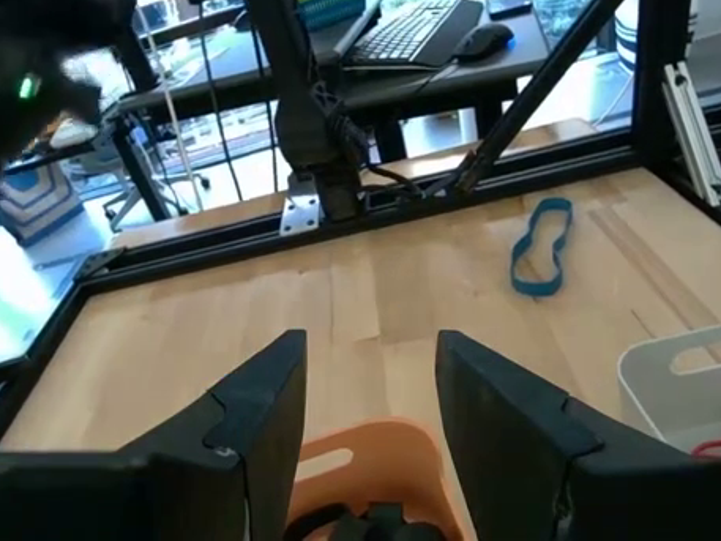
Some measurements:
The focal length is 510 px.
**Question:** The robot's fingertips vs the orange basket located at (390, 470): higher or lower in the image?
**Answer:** higher

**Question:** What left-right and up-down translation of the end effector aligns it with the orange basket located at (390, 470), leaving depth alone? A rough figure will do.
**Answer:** right: 3 cm and down: 16 cm

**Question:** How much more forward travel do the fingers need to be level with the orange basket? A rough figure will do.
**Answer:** 15 cm

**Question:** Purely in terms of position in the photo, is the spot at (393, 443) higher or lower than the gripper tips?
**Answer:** lower

